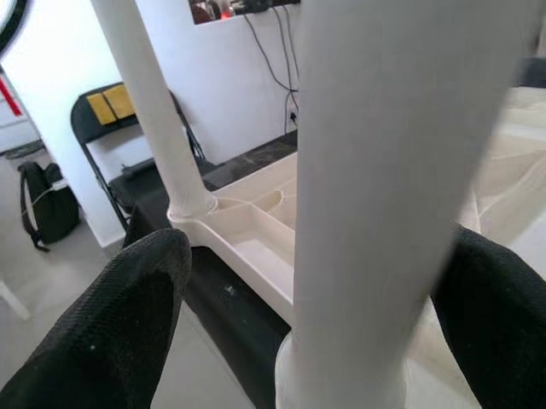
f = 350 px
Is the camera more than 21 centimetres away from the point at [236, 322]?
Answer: Yes.
